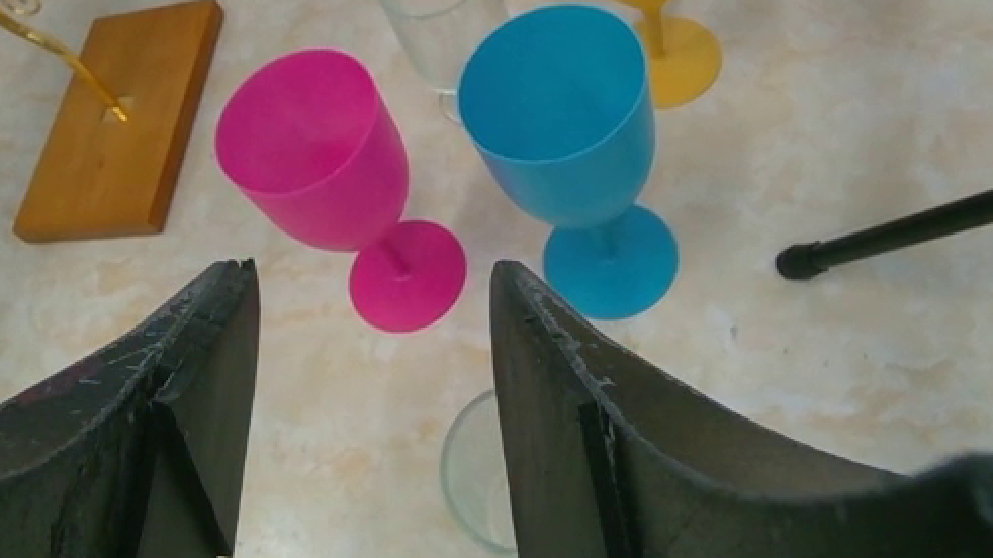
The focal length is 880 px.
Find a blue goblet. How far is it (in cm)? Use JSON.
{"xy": [553, 96], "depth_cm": 42.0}
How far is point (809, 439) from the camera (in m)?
0.411
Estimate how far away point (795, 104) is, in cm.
51.3
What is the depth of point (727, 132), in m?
0.518
